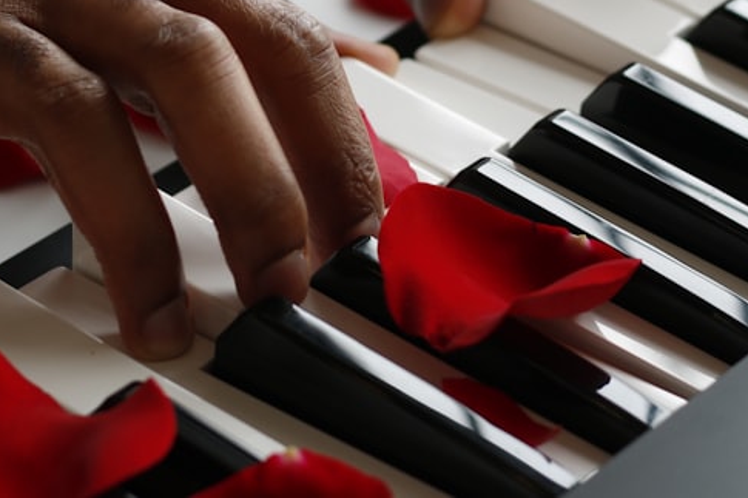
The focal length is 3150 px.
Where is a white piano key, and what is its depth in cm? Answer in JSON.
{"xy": [611, 28], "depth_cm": 78.7}
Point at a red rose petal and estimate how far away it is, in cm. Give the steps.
Pixel: (486, 267)
Edges: (381, 258), (625, 279)
Size in pixels = sqrt((625 - 381)**2 + (279 - 258)**2) = 245 px
True size ~ 5.2 cm
Depth = focal length * true size / size in pixels = 3150 * 5.2 / 245 = 66.9 cm
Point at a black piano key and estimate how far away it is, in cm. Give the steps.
Pixel: (508, 358)
Edges: (323, 265), (646, 429)
Size in pixels = sqrt((646 - 323)**2 + (429 - 265)**2) = 362 px
True size ~ 7.7 cm
Depth = focal length * true size / size in pixels = 3150 * 7.7 / 362 = 67.0 cm
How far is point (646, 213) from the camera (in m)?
0.715
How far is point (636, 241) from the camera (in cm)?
69.8
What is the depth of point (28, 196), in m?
0.793
